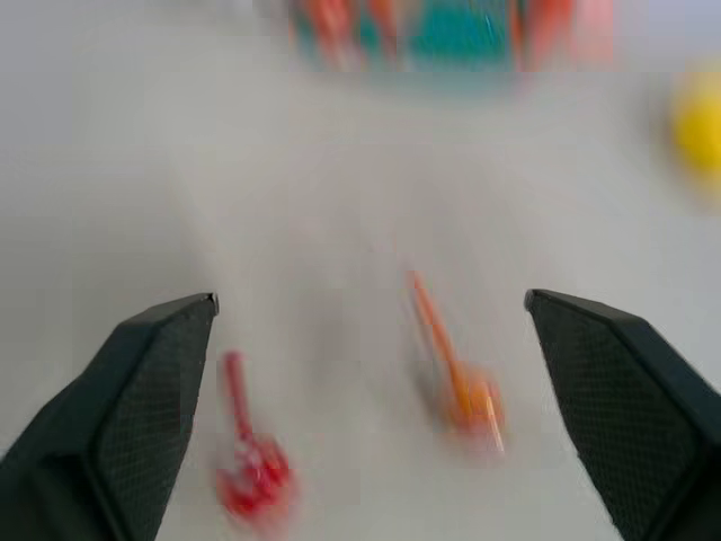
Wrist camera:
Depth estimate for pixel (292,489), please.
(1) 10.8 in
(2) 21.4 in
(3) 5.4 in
(3)
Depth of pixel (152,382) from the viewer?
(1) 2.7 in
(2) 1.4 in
(1)
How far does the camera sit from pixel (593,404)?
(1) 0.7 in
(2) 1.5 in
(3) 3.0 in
(3)
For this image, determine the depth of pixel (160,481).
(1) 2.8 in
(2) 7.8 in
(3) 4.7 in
(1)
